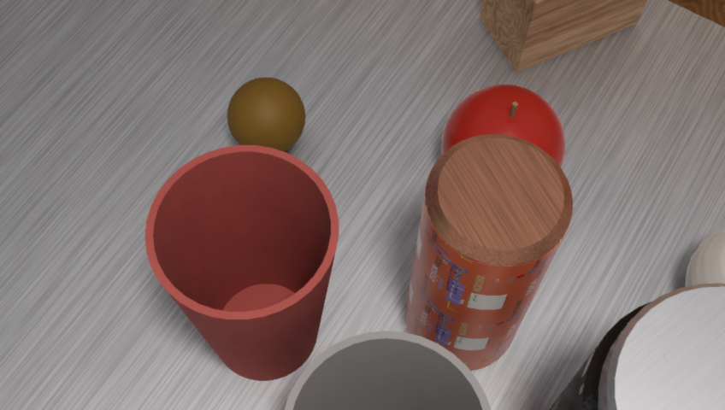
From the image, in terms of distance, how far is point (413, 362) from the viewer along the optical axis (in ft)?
1.215

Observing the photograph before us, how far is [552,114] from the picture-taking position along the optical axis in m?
0.452

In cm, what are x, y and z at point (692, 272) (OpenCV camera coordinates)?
(15.1, 3.1, 43.2)

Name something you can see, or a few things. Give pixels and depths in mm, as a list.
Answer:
- cup (247, 254): 432 mm

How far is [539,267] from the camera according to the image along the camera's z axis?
1.117 feet

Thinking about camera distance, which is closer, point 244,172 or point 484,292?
point 484,292

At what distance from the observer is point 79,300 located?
45.7cm

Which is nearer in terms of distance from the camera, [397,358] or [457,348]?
[397,358]

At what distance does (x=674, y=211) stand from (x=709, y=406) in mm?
216

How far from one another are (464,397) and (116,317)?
0.184m

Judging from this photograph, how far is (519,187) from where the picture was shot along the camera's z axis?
13.25 inches

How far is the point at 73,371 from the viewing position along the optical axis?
44.1 centimetres

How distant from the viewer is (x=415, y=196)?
485 mm

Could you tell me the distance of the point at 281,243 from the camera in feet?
1.380

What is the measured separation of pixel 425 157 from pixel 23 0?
0.812 ft

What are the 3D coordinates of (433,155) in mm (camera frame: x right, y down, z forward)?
(38, -26, 496)

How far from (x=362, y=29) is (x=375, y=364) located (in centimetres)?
22.6
